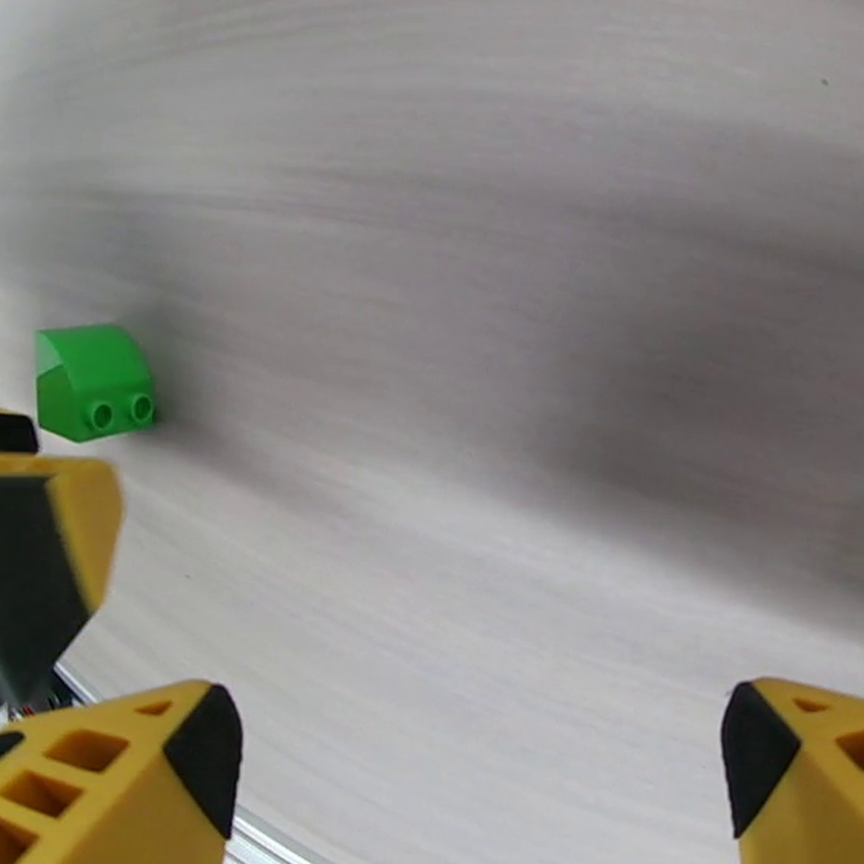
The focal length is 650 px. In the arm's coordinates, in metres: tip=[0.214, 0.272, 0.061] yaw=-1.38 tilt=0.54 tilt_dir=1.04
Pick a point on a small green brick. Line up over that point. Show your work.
Small green brick: at (93, 374)
Where the gripper would land: (598, 602)
Error right in the picture ≈ -0.144 m
Error up in the picture ≈ 0.048 m
Picture right, in the arm's axes = (cos(yaw), sin(yaw)) = (cos(-1.38), sin(-1.38)) = (0.190, -0.982)
Picture up, in the arm's axes = (-sin(yaw), cos(yaw)) = (0.982, 0.190)
Move = error right × picture right + error up × picture up = -0.144 × (0.190, -0.982) + 0.048 × (0.982, 0.190) = (0.020, 0.151) m
Target = tip + move = (0.214, 0.272) + (0.020, 0.151) = (0.234, 0.423) m
Distance to move = √(0.020² + 0.151²) = 0.152 m
Already lined up (within 0.02 m)? 0.152 ≥ 0.02, so no
